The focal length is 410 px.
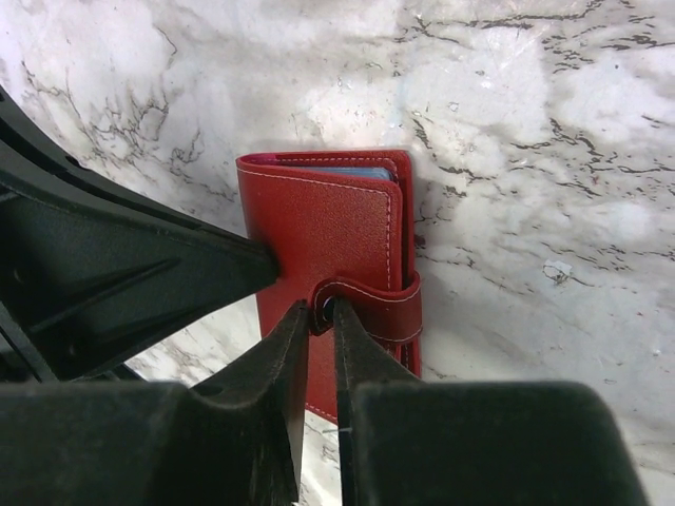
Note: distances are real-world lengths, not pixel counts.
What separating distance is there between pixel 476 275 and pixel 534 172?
0.04m

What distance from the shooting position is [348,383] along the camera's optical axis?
0.08 metres

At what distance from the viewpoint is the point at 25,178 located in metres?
0.12

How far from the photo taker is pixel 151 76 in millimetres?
195

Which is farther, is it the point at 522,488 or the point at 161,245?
the point at 161,245

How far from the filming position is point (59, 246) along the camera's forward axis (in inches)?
5.08

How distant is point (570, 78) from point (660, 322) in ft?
0.23

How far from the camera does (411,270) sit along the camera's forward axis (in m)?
0.14

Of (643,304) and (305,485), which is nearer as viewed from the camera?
(643,304)

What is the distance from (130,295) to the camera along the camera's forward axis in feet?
0.46

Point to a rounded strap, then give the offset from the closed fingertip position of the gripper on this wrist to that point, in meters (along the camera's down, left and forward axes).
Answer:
[380, 306], offset (-0.003, -0.019, -0.013)

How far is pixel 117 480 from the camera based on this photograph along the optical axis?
0.097ft

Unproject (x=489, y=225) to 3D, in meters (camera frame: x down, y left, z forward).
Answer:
(-0.010, -0.046, 0.128)

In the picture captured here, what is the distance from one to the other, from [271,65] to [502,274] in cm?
11.2

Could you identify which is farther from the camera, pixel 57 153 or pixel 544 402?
pixel 57 153

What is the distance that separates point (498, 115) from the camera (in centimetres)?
11.6

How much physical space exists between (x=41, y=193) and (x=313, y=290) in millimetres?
89

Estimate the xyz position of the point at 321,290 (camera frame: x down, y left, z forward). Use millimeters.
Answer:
(12, 7, 149)
